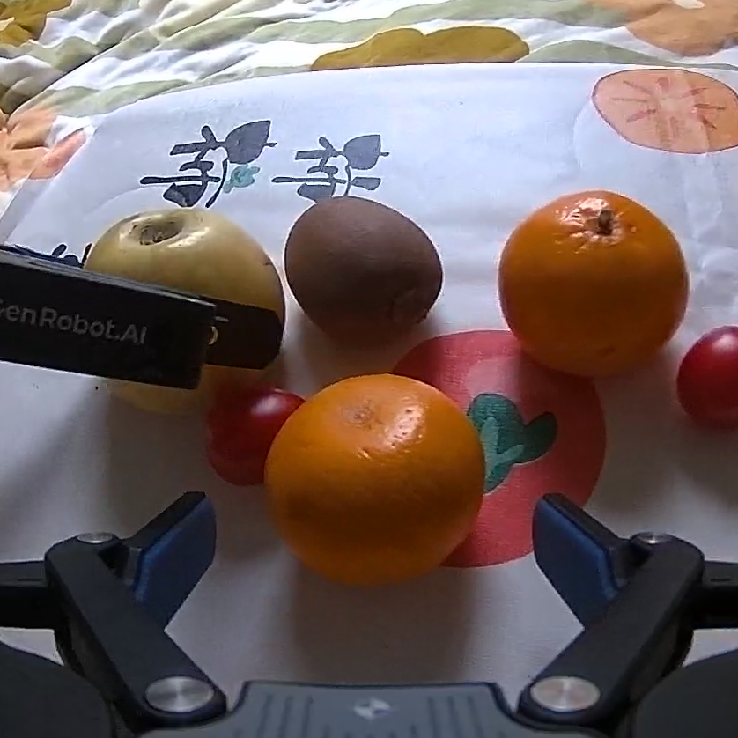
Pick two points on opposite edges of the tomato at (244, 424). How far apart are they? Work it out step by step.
Physical span ≈ 3.4 cm
Edges: (219, 477), (267, 379)
Span in pixels = sqrt((267 - 219)^2 + (477 - 379)^2) = 109 px
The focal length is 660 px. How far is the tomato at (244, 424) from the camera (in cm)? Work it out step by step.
Depth = focal length * physical span / span in pixels = 660 * 3.4 / 109 = 20.6 cm
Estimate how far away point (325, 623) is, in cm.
17.4
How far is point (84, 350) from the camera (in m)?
0.12
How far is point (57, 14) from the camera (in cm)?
97.8
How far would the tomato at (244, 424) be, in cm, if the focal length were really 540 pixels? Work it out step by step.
Depth = focal length * physical span / span in pixels = 540 * 3.4 / 109 = 16.8 cm
